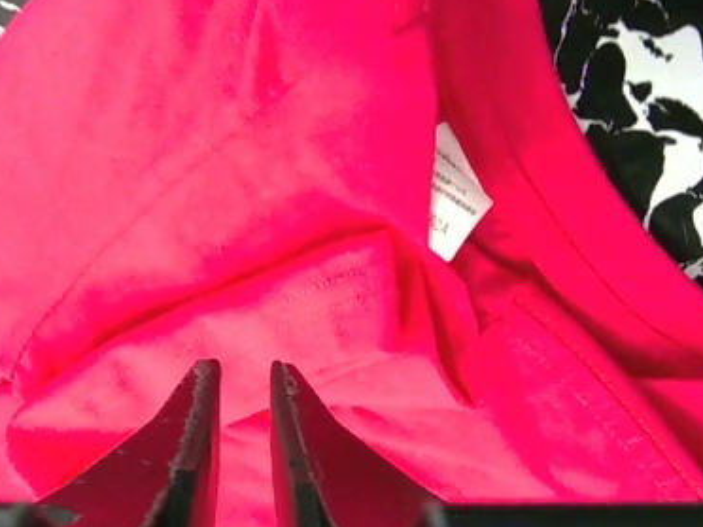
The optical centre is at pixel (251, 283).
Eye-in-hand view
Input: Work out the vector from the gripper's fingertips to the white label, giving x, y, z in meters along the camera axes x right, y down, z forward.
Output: [0.052, -0.039, 0.030]
